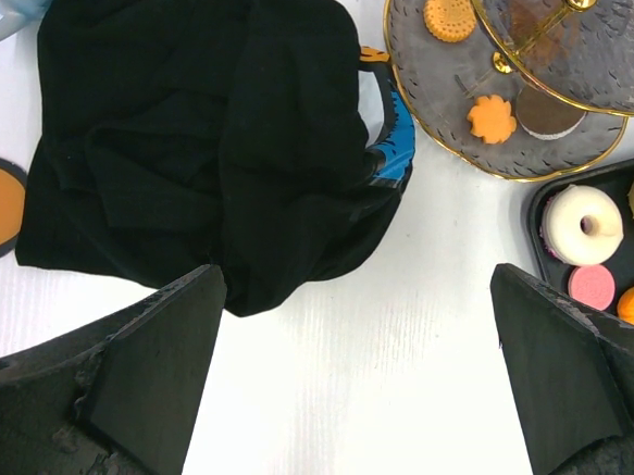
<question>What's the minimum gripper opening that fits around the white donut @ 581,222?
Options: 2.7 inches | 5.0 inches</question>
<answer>2.7 inches</answer>
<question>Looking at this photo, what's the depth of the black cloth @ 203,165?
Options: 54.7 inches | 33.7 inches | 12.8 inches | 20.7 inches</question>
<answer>12.8 inches</answer>
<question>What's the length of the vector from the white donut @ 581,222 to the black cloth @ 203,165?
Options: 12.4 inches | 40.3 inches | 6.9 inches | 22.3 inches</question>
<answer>12.4 inches</answer>
